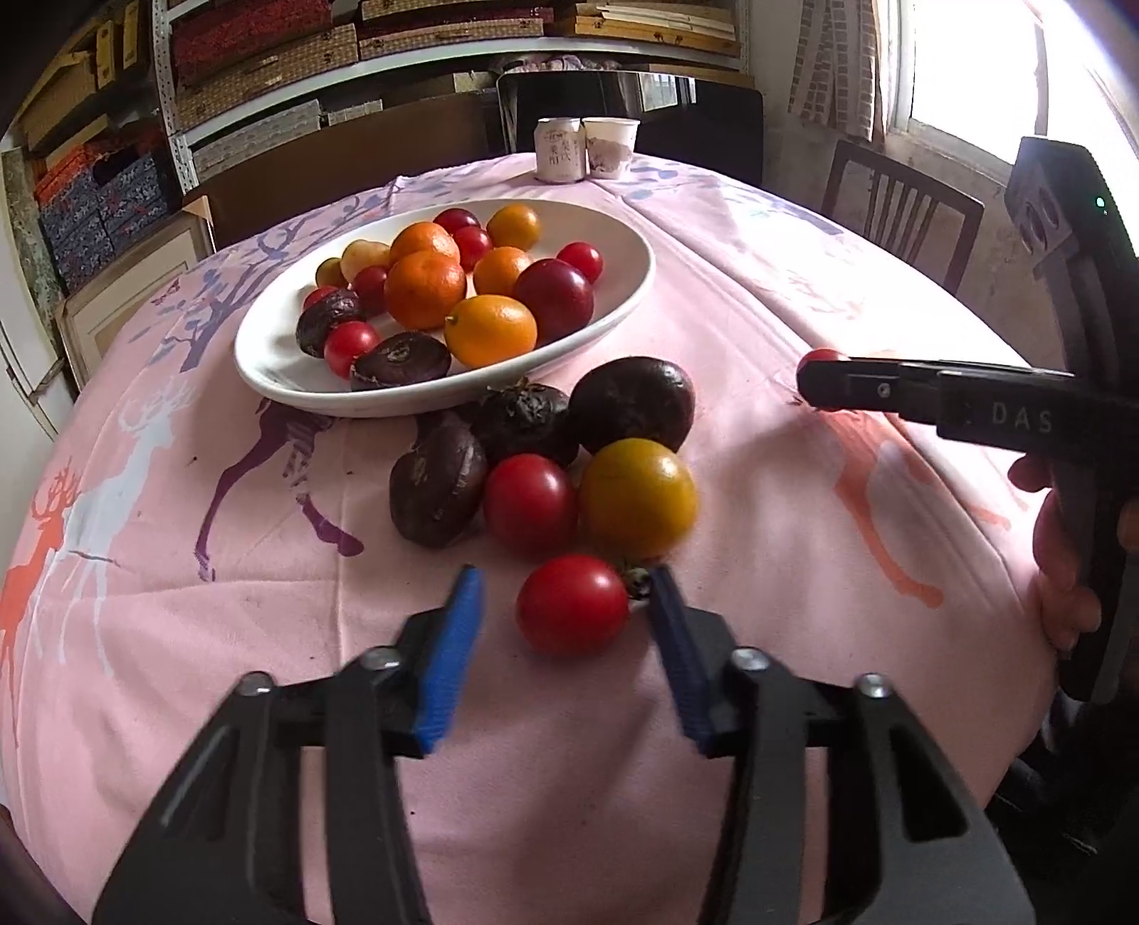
Q: Could you estimate the x, y, z coordinates of the paper cup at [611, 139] relative to the camera? I'd like them in cm, and the axes are x forward, y left, z up.
A: 44.0, -6.0, 41.8
